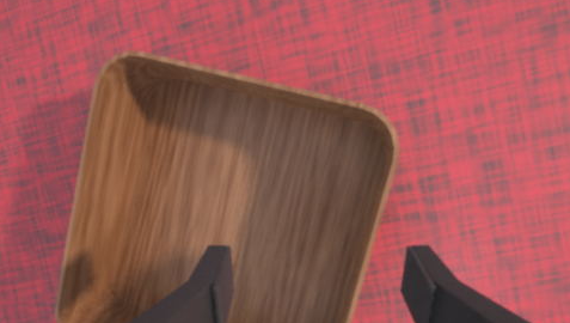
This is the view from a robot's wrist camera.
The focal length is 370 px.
Operator: Give the depth of the tray at (240, 194) relative to the camera. Use mm. Number only.
Robot: 217
Operator: What's the camera's distance to pixel (543, 120) in mm? Number only.
Robot: 189
Operator: Is pixel (458, 206) nearer the camera than pixel (49, 60), or is it the reverse?
Robot: pixel (458, 206)
Operator: Estimate how far from the lens pixel (396, 19) is. Use mm. Number only.
Robot: 206
Operator: How far is pixel (43, 169) from where the picture was taken in mm? Number only.
Robot: 247
Operator: Does pixel (0, 318) lie beyond 200 millimeters of the camera? Write 1 for yes and 0 for no.
Robot: 1
